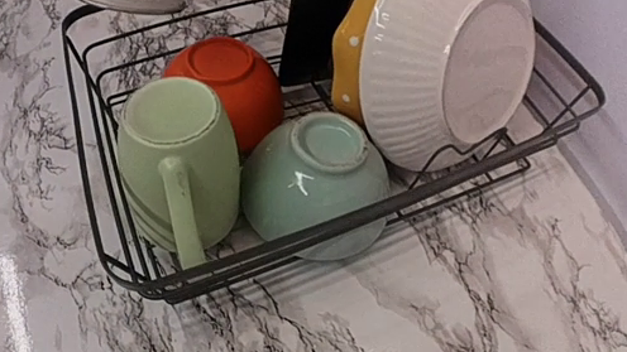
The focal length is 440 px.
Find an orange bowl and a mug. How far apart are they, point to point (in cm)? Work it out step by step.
Orange bowl: pixel (225, 64), depth ≈ 33.0 cm
Mug: pixel (177, 148), depth ≈ 22.5 cm
Gap in the image plane ≈ 8.2 cm
Depth gap = 33.0 - 22.5 = 10.5 cm
Distance = √(gap in the image plane² + depth gap²) = √(8.2² + 10.5²) = 13.3 cm
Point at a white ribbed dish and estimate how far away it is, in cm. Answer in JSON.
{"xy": [450, 39], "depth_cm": 25.1}
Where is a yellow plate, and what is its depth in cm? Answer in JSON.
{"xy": [349, 37], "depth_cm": 27.7}
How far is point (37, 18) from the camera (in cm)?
48.1
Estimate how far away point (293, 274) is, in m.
0.326
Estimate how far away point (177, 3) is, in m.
0.235
